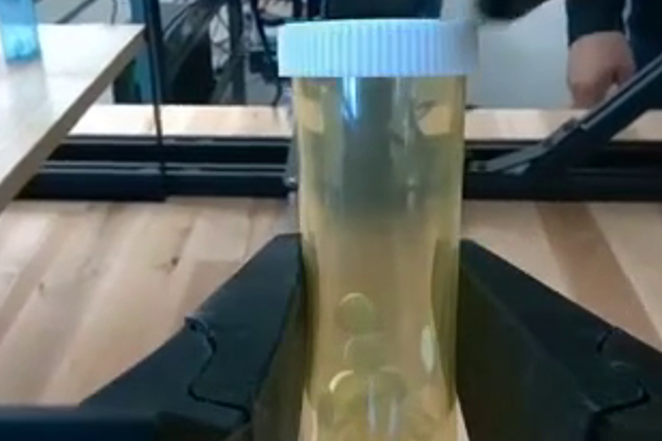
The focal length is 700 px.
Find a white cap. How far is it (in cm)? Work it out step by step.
Location: (326, 48)
Endpoints: (279, 48), (476, 48)
Span in pixels = 476 − 279 = 197 px
Physical span ≈ 2.6 cm
Depth = focal length × physical span ÷ span in pixels = 700 × 2.6 ÷ 197 = 9.2 cm
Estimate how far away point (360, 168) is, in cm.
9.0
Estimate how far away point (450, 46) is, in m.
0.089
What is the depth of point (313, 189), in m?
0.094
